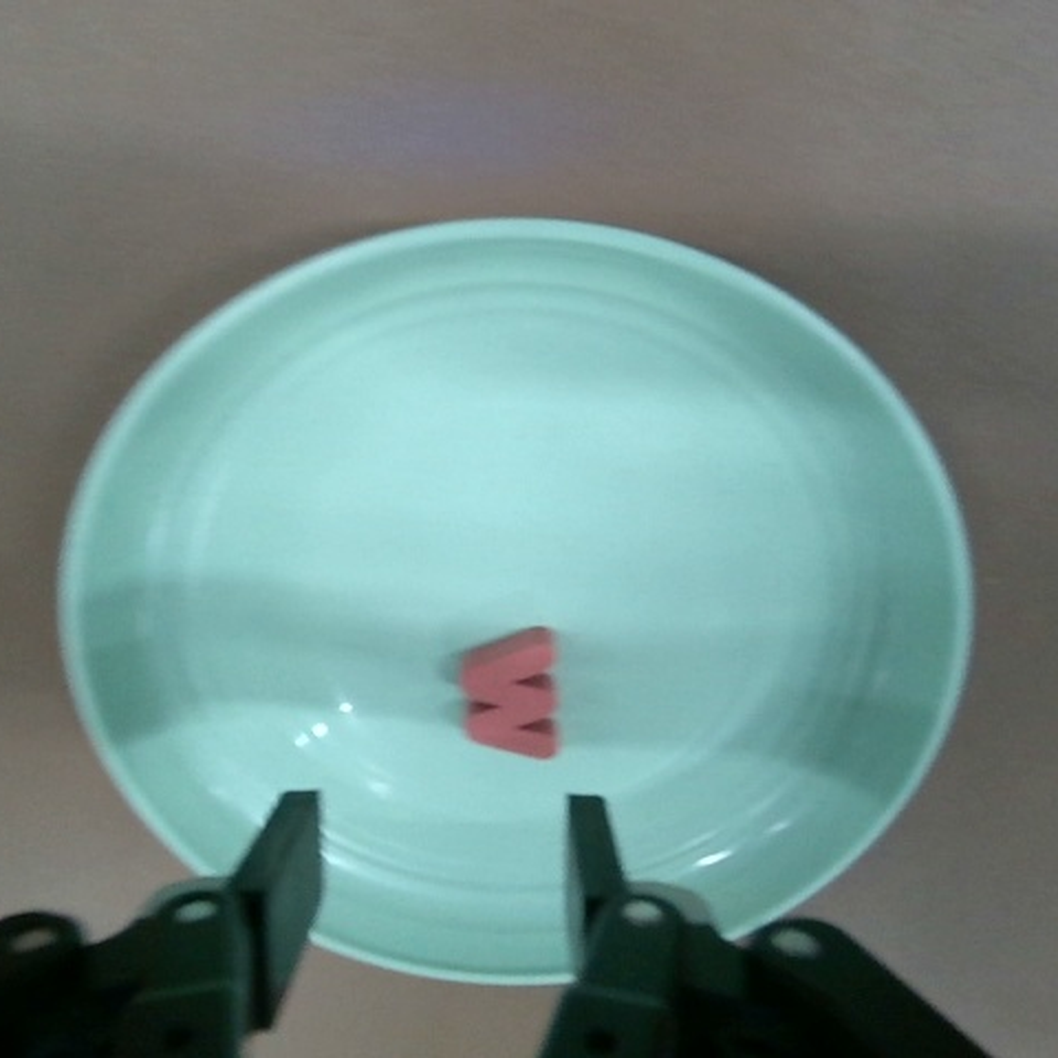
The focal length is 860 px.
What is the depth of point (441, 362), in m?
0.18
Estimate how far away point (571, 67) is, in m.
0.16
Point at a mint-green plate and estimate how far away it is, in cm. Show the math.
Pixel: (446, 439)
Opposite edges: (79, 708), (949, 485)
Span in pixels = √((949 − 79)² + (708 − 485)²) = 898 px
Actual span ≈ 19.1 cm
Depth = focal length × actual span / span in pixels = 860 × 19.1 / 898 = 18.3 cm
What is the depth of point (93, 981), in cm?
10.8
